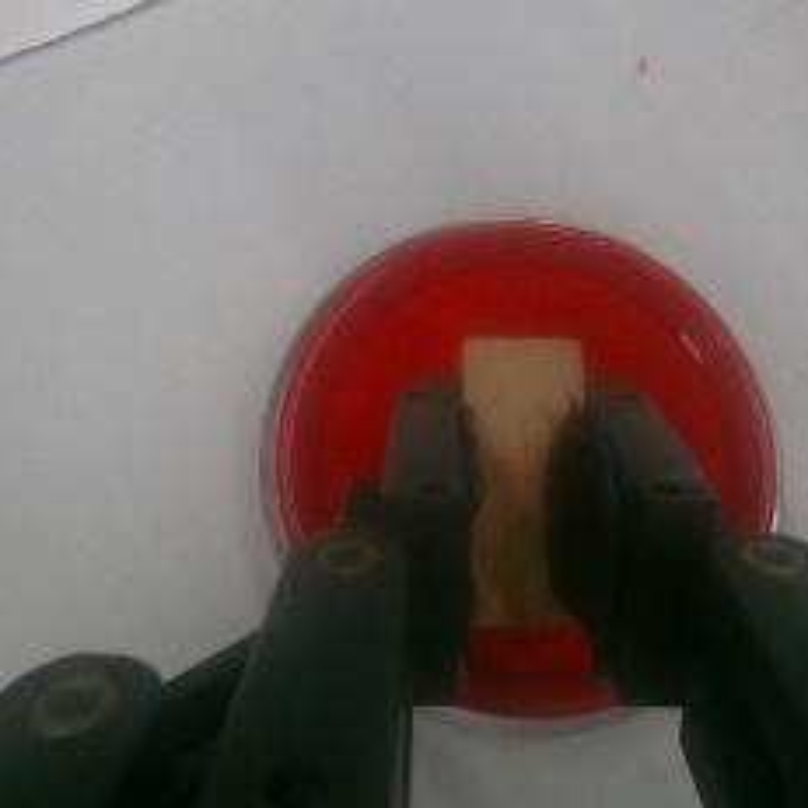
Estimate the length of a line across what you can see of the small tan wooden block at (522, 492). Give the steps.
Real span ≈ 3.5 cm
Edge pixels: (522, 341), (522, 624)
Span in pixels = 624 - 341 = 283 px
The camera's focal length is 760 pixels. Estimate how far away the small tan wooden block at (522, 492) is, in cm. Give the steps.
Distance = focal length · real span / span in pixels = 760 · 3.5 / 283 = 9.4 cm
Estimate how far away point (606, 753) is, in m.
0.119
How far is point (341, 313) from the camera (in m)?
0.116
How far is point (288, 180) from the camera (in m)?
0.137
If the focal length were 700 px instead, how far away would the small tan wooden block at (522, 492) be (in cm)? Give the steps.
Distance = focal length · real span / span in pixels = 700 · 3.5 / 283 = 8.7 cm
